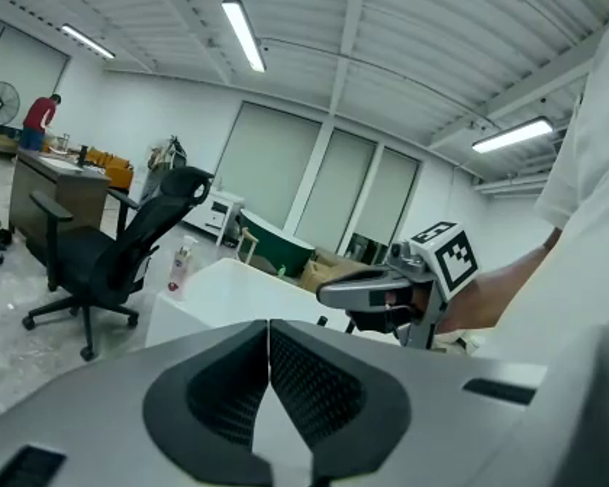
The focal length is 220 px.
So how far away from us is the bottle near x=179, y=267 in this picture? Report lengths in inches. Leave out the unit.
27.6
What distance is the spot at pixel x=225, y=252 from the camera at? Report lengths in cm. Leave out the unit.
300.9
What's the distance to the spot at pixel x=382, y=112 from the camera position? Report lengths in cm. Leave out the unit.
310.4
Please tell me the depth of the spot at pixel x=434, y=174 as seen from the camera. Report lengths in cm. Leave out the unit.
349.3
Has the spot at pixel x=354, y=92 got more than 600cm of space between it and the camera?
no
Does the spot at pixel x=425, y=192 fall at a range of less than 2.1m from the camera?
no
